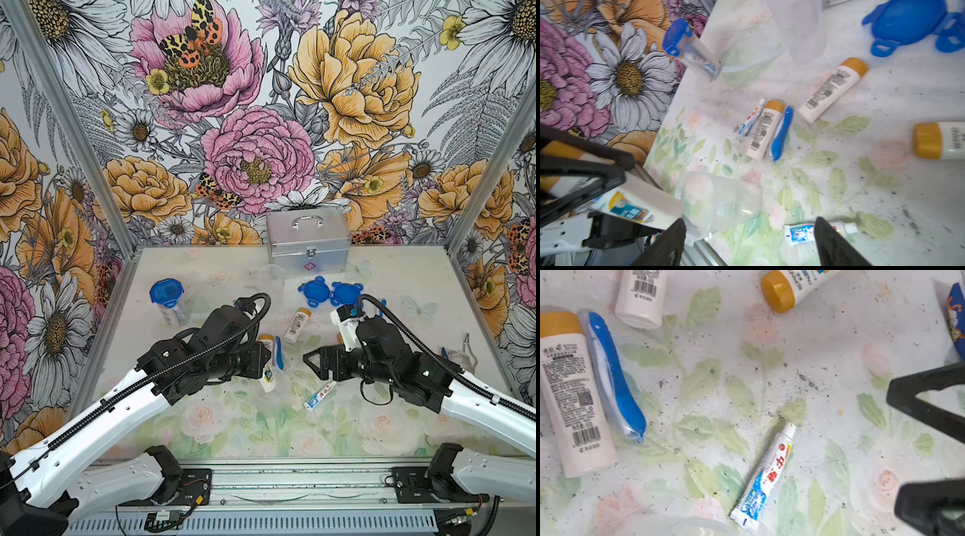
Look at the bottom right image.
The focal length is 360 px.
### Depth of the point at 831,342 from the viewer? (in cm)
42.3 centimeters

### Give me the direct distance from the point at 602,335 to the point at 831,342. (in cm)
25.3 centimeters

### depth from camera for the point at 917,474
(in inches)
17.5 inches

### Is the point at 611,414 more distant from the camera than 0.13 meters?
yes

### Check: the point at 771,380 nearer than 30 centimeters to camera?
no

